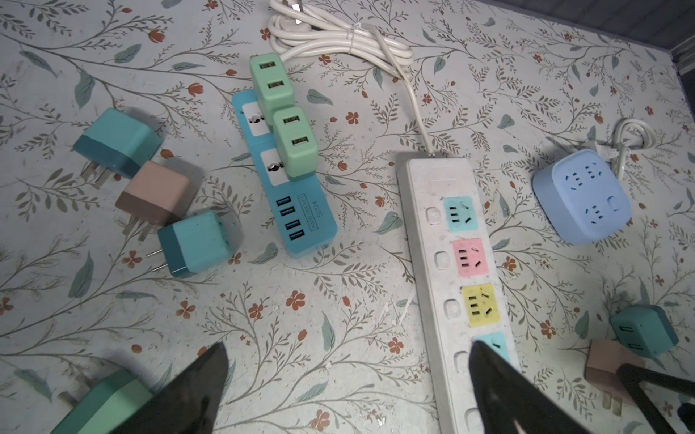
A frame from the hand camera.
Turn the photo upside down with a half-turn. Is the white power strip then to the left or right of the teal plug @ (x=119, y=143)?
Left

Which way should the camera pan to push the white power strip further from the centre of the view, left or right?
Left

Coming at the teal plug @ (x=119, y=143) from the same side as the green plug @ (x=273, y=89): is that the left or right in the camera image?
Right

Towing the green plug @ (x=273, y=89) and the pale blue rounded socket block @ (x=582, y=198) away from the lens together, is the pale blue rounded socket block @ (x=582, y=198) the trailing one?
No

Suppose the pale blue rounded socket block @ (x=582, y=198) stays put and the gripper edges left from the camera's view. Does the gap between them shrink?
No

